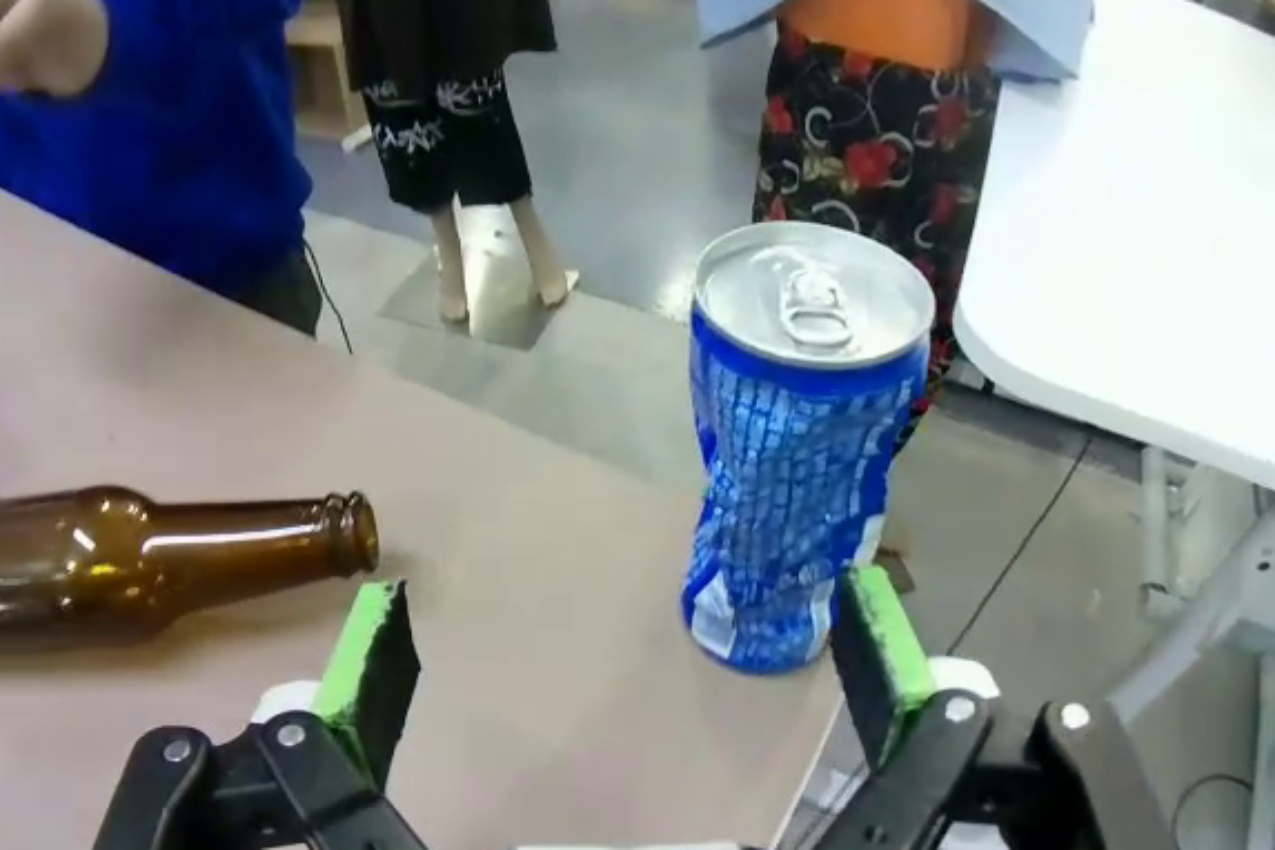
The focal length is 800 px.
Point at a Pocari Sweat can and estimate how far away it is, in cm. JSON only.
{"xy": [797, 446], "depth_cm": 16.3}
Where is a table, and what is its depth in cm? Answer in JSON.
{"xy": [519, 544], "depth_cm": 27.0}
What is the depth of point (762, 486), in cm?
17.2
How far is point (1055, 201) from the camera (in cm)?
43.6
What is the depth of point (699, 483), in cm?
142.6
